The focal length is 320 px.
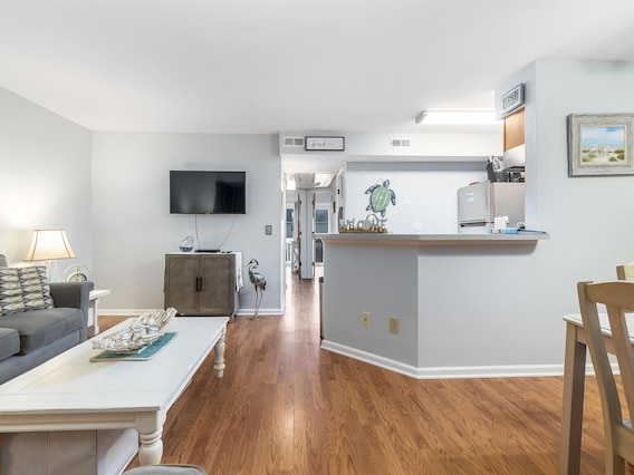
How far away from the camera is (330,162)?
4.79 meters

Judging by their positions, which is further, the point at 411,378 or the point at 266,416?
the point at 411,378

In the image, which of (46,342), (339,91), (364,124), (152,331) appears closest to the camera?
(152,331)

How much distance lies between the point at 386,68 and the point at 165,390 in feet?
8.93

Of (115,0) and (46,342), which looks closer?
(115,0)

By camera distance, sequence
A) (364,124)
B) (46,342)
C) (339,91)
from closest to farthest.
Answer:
1. (46,342)
2. (339,91)
3. (364,124)

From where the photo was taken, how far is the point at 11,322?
215 centimetres

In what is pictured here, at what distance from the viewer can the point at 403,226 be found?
4.82m

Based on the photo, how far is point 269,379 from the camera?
93.3 inches

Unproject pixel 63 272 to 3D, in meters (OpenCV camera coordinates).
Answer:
(-3.07, 0.43, 3.79)

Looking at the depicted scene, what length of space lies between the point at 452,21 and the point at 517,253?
5.67 feet

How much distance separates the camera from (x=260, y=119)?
3819 mm

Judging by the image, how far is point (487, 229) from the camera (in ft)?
12.4

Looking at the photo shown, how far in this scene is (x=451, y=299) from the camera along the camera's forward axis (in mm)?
2449

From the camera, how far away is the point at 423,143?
4416 millimetres

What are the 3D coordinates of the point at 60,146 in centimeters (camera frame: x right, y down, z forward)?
(-302, -107, 369)

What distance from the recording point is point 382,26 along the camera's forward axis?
6.90 ft

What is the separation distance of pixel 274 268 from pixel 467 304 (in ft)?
8.81

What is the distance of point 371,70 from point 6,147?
3472 millimetres

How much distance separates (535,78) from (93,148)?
5.10m

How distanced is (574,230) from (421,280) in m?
1.34

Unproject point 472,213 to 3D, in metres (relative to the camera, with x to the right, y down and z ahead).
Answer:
(2.05, -0.32, 4.19)

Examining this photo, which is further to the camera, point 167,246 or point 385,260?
point 167,246
